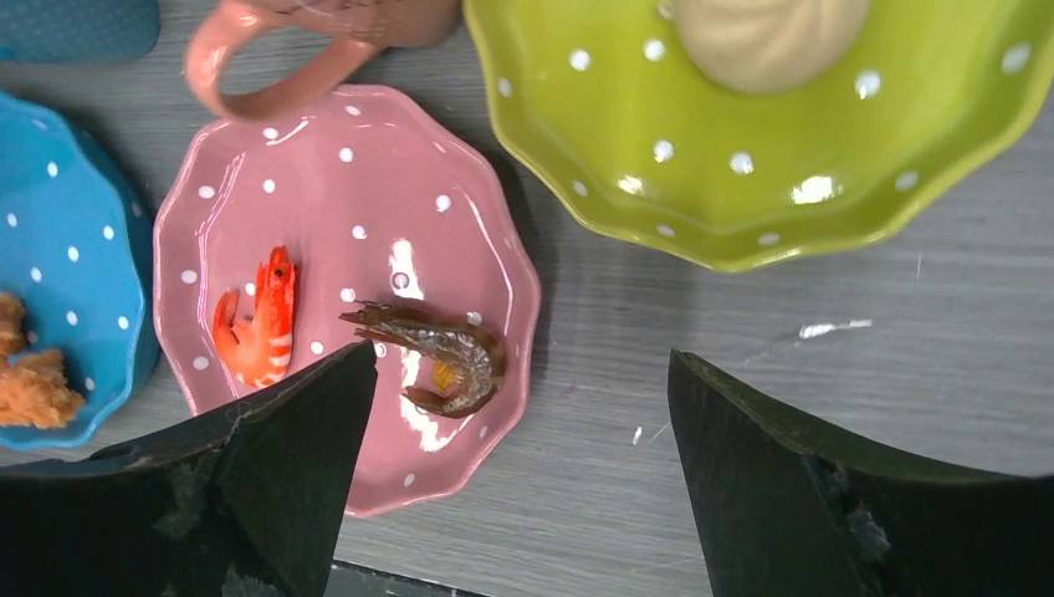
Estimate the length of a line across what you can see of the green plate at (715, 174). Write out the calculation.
Actual size ≈ 16.9 cm
Edges: (497, 135), (1021, 135)
Apparent size = 1021 - 497 = 524 px
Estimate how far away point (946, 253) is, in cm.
19.4
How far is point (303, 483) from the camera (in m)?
0.105
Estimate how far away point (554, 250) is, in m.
0.232
